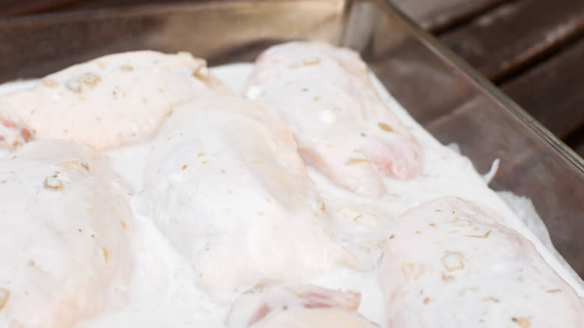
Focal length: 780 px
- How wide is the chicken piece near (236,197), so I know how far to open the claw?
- 8 cm
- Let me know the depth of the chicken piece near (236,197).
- 39 cm
